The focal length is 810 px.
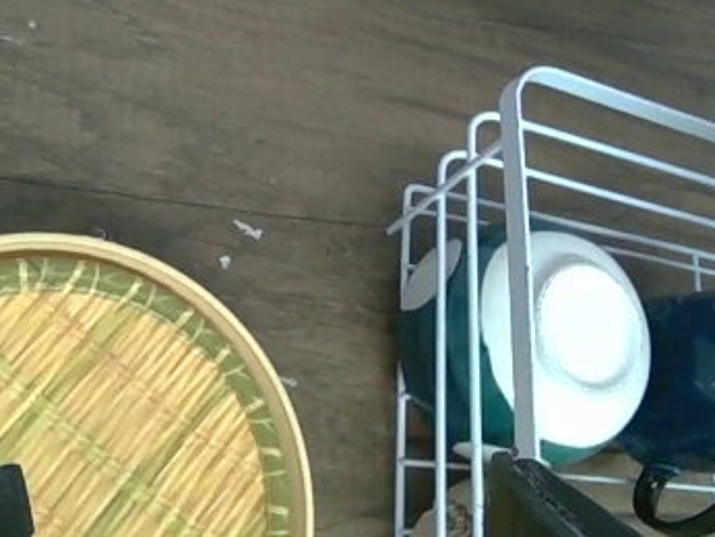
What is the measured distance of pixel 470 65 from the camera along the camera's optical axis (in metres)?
0.471

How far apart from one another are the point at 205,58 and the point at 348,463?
20.1 centimetres

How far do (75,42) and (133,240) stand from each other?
95mm

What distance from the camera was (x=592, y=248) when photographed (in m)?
0.380

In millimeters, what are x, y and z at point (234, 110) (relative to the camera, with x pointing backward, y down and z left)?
(-383, -76, 59)

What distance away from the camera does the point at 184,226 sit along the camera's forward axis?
35.6cm

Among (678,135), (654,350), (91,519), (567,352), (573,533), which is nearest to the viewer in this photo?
(573,533)

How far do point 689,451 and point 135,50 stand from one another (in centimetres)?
31.0

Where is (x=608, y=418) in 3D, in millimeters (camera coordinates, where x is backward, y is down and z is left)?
(-361, 62, -104)

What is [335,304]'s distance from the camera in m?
0.388

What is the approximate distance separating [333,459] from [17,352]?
0.499 ft

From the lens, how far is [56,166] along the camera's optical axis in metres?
0.331

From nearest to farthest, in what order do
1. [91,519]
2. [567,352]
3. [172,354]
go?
[91,519] → [172,354] → [567,352]

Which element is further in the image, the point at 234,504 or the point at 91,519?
the point at 234,504

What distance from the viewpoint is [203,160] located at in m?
0.368

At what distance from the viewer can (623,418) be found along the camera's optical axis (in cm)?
36.7

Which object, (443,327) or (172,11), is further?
(172,11)

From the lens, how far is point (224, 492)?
308 mm

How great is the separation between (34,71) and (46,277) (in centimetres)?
10.7

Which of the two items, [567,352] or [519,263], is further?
[567,352]

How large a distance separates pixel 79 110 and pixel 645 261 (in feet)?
1.114

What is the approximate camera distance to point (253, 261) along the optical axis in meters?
0.370

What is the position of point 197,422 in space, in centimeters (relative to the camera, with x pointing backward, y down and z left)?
(-30.9, 5.9, 6.2)
